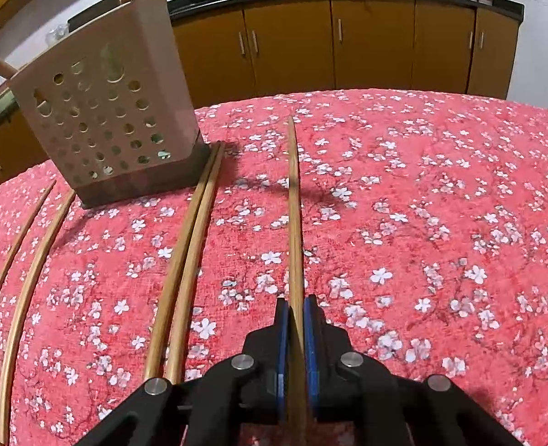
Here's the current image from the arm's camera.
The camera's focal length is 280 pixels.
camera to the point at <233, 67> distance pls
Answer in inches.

44.7 inches.

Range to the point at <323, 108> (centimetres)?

I'd say 26.9 centimetres.

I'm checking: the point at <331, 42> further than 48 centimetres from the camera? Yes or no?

Yes

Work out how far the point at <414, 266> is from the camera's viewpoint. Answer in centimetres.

Around 13.3 centimetres.

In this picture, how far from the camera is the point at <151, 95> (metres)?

Roughly 0.154 metres.

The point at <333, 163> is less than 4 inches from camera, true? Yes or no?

No

